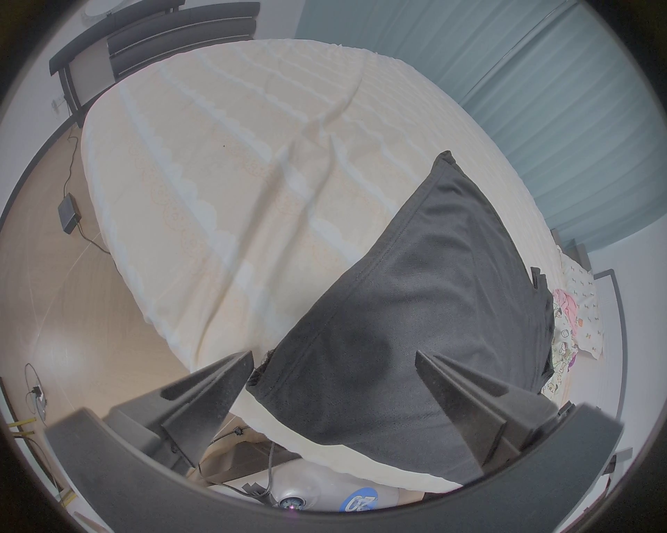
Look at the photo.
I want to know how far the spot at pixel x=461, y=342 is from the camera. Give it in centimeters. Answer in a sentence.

The depth at the spot at pixel x=461, y=342 is 15.3 centimetres.

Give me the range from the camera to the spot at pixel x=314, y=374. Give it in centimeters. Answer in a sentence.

In camera coordinates, the spot at pixel x=314, y=374 has a depth of 10.4 centimetres.

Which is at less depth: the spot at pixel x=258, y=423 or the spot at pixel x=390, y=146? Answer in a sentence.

Of the spot at pixel x=390, y=146 and the spot at pixel x=258, y=423, the one nearer the lens is the spot at pixel x=258, y=423.

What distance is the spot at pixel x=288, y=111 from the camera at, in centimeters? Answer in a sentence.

Along the camera's viewing axis, the spot at pixel x=288, y=111 is 17.3 centimetres out.

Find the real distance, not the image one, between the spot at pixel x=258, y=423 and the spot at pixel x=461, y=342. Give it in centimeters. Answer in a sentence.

A straight line from the spot at pixel x=258, y=423 to the spot at pixel x=461, y=342 would be 19.4 centimetres long.

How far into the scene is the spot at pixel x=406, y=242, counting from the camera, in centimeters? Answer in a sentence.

Along the camera's viewing axis, the spot at pixel x=406, y=242 is 16.3 centimetres out.

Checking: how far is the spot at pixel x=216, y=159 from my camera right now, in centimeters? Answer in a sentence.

The spot at pixel x=216, y=159 is at a depth of 12.7 centimetres.

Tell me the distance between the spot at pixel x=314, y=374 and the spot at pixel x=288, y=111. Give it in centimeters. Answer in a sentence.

The distance separating the spot at pixel x=314, y=374 and the spot at pixel x=288, y=111 is roughly 27.0 centimetres.

